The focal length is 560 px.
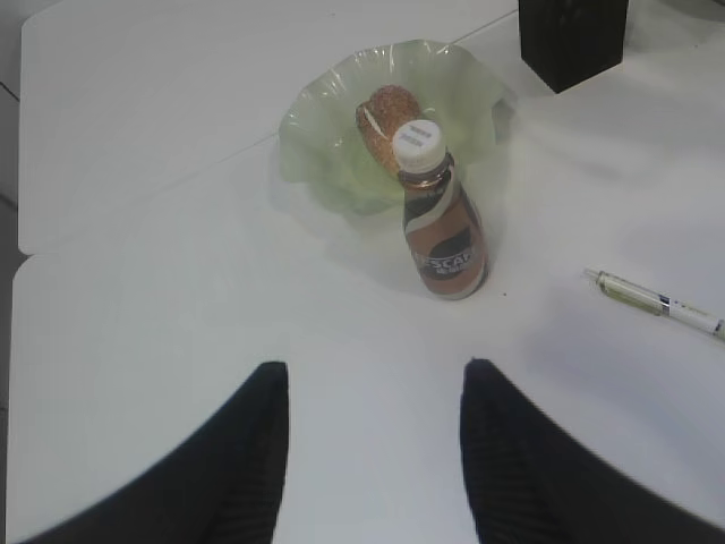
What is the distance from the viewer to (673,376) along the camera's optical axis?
0.382m

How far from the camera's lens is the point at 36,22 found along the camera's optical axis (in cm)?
98.9

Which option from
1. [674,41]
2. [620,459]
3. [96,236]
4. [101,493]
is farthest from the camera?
[96,236]

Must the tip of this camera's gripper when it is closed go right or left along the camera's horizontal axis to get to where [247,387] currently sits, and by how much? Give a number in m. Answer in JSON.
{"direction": "left", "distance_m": 0.024}

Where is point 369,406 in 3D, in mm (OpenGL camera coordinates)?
(5, -118, -433)

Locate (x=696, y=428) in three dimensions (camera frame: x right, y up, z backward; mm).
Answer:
(213, -112, -361)

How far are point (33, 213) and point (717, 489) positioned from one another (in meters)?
0.737

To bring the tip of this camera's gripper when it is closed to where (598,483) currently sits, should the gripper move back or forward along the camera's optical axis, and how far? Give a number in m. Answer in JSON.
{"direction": "back", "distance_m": 0.046}

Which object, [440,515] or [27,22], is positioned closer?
[440,515]

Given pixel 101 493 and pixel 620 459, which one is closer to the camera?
pixel 620 459

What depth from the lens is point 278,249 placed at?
1.791ft

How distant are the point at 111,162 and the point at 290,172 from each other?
0.306 metres

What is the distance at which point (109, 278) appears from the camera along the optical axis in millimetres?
591

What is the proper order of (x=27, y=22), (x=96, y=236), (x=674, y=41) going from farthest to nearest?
(x=27, y=22) > (x=96, y=236) > (x=674, y=41)

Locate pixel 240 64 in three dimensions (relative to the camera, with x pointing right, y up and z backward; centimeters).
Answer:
(-16.2, 25.1, -73.9)

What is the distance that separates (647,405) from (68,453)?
466 mm

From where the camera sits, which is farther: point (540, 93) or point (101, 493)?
point (540, 93)

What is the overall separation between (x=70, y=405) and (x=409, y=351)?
0.319 metres

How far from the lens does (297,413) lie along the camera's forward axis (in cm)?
44.7

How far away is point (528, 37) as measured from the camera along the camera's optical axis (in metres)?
0.558

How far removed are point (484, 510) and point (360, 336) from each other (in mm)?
368

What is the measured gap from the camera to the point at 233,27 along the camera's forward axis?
0.792m

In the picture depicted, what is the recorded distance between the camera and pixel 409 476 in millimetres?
396

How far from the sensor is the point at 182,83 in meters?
0.753

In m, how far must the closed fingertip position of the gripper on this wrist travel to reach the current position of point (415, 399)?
0.317

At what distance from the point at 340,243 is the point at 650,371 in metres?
0.276

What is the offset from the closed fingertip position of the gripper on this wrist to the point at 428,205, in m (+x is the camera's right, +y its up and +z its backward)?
(0.041, 0.064, -0.248)
